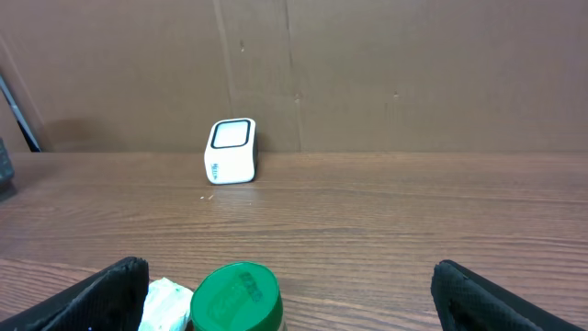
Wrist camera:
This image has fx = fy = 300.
<question>Find the gripper-frame vertical offset from the pointing axis to the jar near <235, 304>.
A: up by 11 centimeters B: down by 11 centimeters</question>
<answer>B</answer>
<question>The jar near <235, 304>, left or right of the fingertips, and how much?
A: right by 4 centimeters B: left by 4 centimeters</question>
<answer>B</answer>
<question>What's the forward offset of the jar near <235, 304> from the fingertips along the tool axis?
A: 8 centimeters B: 3 centimeters C: 5 centimeters</question>
<answer>A</answer>
